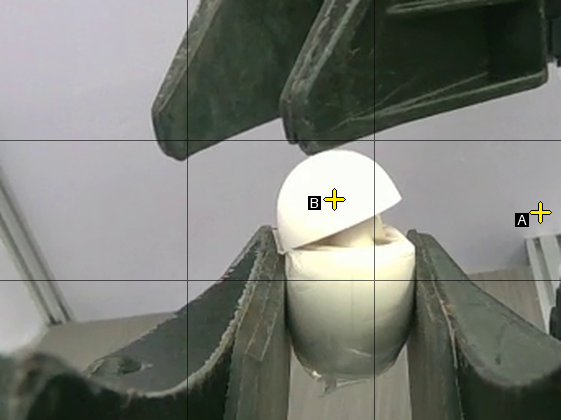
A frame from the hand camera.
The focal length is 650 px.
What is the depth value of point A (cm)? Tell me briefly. 81.0 centimetres or so.
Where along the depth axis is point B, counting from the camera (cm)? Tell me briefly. Close to 11.2 centimetres.
